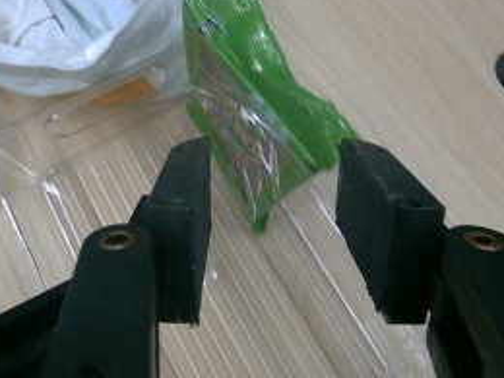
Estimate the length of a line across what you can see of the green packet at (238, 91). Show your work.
Physical span ≈ 9.9 cm
Opposite edges: (184, 17), (303, 180)
Span in pixels = √((303 − 184)² + (180 − 17)²) = 202 px
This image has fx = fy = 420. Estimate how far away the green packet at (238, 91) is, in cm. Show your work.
Distance = focal length × physical span ÷ span in pixels = 420 × 9.9 ÷ 202 = 20.6 cm
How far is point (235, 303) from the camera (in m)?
0.291
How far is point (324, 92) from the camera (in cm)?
34.9
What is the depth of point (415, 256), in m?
0.071
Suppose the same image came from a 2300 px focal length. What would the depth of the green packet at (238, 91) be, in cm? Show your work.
Distance = focal length × physical span ÷ span in pixels = 2300 × 9.9 ÷ 202 = 112.7 cm
